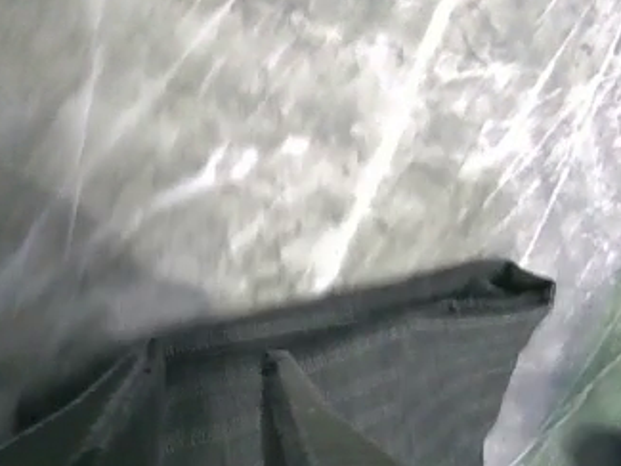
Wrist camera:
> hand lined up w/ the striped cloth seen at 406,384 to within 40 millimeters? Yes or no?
No.
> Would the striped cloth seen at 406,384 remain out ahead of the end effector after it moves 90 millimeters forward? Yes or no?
No.
